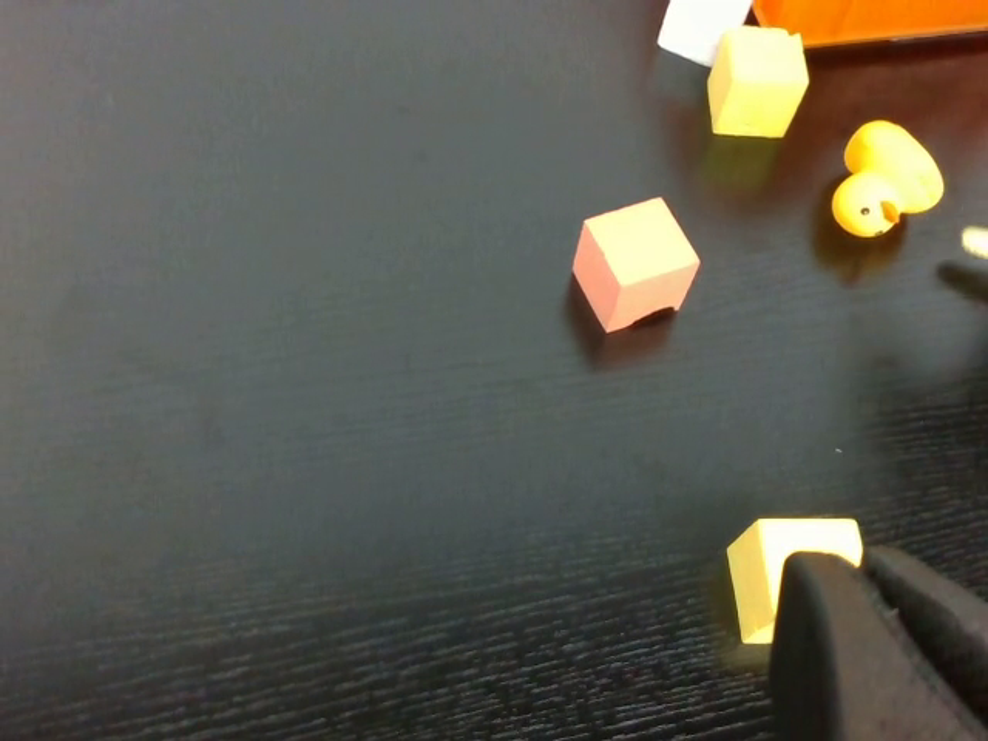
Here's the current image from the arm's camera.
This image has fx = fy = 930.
What would you say the width of the orange cube at pixel (x=636, y=263) is? Write numbers in words.
=> five centimetres
Who is nearer to the camera, the orange cube at pixel (x=636, y=263) or the yellow cube at pixel (x=760, y=77)?
=> the orange cube
Estimate the distance between the camera and the small white block at pixel (x=695, y=23). Write numbers in words.
=> fifty centimetres
